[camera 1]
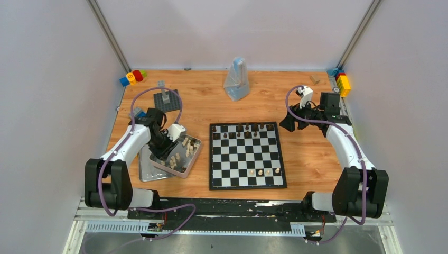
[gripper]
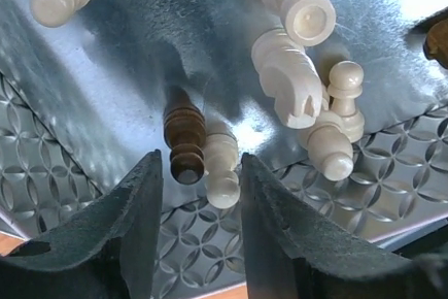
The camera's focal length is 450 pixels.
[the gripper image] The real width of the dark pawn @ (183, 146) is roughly 1.3 cm.
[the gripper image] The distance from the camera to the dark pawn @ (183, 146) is 15.2 cm.
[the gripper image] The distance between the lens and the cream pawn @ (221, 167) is 16.2 cm.
